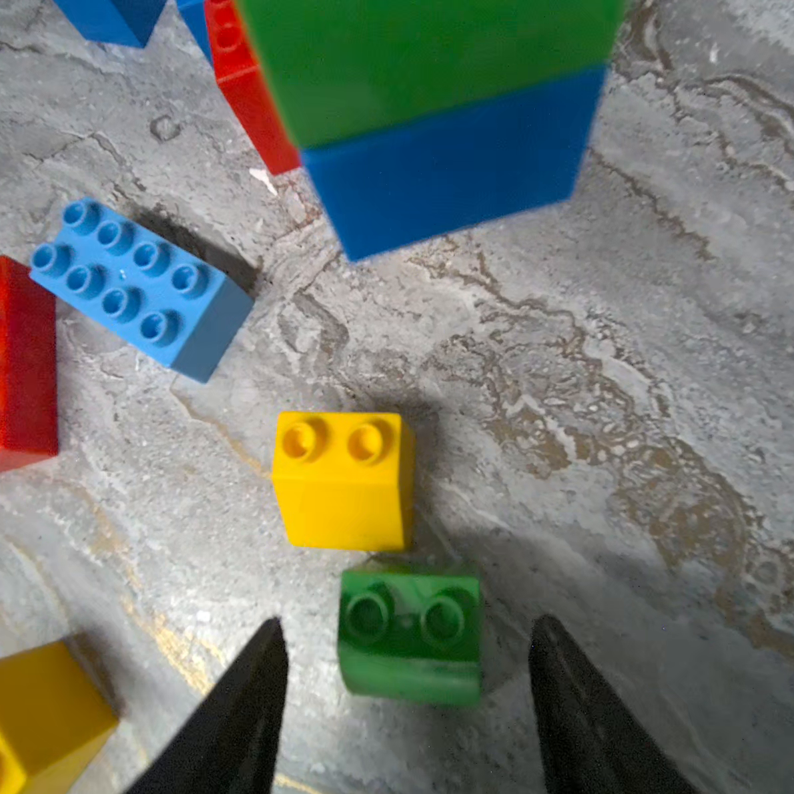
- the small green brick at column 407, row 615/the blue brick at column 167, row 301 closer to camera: The small green brick
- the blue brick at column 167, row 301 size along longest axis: 66 millimeters
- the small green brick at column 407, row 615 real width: 31 millimeters
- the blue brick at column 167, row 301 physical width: 30 millimeters
